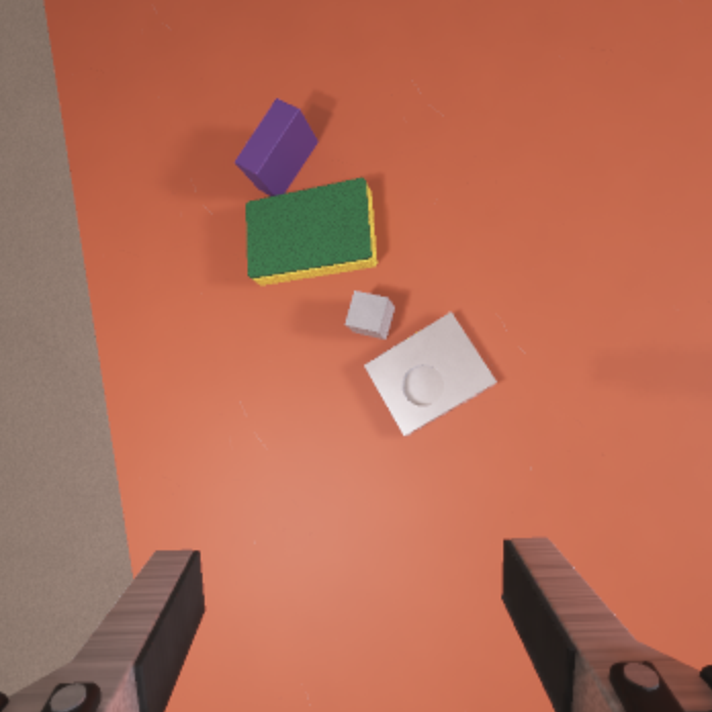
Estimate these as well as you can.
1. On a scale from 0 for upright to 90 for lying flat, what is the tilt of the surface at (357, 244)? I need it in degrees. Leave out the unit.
89
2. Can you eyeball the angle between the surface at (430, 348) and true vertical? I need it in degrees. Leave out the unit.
90
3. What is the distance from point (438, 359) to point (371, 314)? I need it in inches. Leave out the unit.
2.5
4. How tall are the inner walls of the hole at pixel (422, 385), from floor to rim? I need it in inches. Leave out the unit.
0.3
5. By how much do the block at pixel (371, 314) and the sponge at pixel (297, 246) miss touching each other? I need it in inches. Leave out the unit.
1.1
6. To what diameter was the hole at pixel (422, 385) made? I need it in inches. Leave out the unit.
1.3
